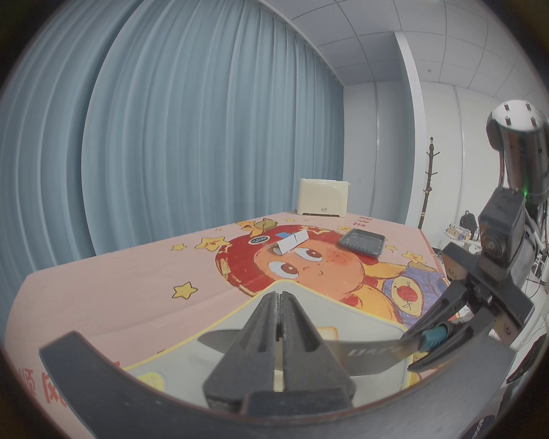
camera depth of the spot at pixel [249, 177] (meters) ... 1.086
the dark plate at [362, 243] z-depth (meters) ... 0.355
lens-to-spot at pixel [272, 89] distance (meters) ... 1.019
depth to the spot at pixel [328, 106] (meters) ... 1.775
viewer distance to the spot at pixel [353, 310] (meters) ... 0.157
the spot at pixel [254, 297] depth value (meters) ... 0.186
